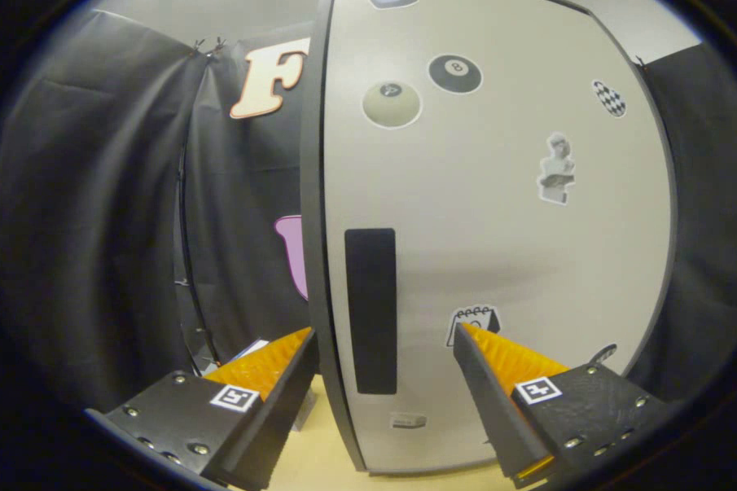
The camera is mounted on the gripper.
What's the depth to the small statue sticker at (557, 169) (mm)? about 176 millimetres
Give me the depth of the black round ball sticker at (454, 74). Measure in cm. about 17.4 centimetres
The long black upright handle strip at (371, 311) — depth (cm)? about 18.6 centimetres
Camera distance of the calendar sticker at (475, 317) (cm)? about 18.4 centimetres
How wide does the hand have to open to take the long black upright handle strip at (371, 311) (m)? about 0.035 metres
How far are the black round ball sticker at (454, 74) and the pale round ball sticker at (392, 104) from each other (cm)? about 6.1 centimetres
